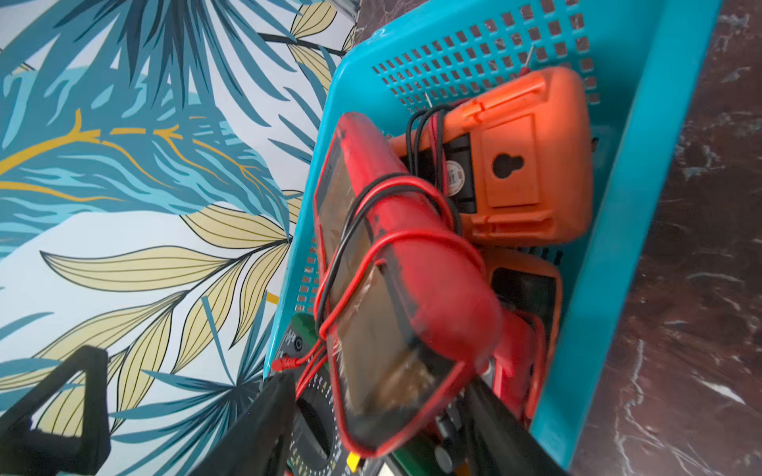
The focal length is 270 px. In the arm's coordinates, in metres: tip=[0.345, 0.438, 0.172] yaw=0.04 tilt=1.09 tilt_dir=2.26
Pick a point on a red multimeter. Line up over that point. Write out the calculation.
Red multimeter: at (405, 267)
Spot straight below the gripper: (376, 387)
Gap right in the picture ≈ 0.021 m
Gap up in the picture ≈ 0.036 m
Picture right, in the arm's axes = (cos(yaw), sin(yaw)) = (cos(0.04), sin(0.04)) = (0.999, 0.040)
Picture up, in the arm's axes = (-sin(yaw), cos(yaw)) = (-0.040, 0.999)
Move = gap right · picture right + gap up · picture up = 0.021 · (0.999, 0.040) + 0.036 · (-0.040, 0.999) = (0.020, 0.037) m
Goal = tip + move = (0.345, 0.438) + (0.020, 0.037) = (0.365, 0.475) m
Distance to move = √(0.020² + 0.037²) = 0.042 m
Lined up before moving (within 0.02 m)? 0.042 ≥ 0.02, so no
